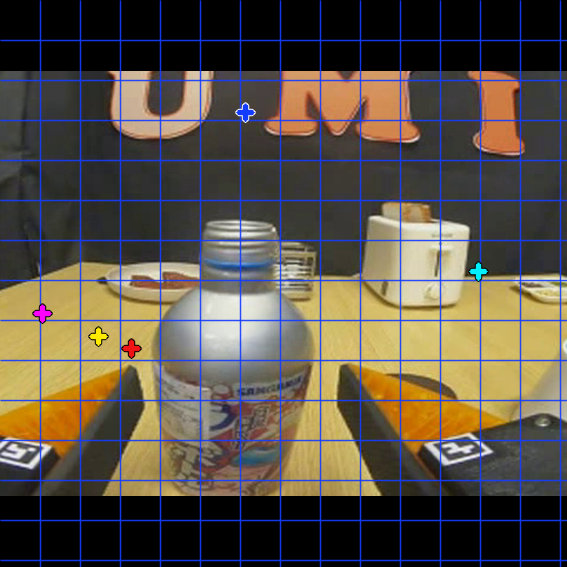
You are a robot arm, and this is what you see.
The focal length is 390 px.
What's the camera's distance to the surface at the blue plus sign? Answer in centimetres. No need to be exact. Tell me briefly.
Its depth is about 87 cm.
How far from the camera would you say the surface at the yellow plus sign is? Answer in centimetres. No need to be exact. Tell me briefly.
Its depth is about 45 cm.
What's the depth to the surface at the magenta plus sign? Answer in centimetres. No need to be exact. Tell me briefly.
Maybe 51 cm.
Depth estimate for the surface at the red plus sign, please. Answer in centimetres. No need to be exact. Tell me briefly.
Depth: 43 cm.
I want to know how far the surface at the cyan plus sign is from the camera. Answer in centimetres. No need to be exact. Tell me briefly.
Its depth is about 93 cm.
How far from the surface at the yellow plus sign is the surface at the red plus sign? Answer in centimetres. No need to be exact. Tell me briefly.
approx 6 cm
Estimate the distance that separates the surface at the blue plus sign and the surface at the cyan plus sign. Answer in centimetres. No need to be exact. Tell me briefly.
approx 75 cm
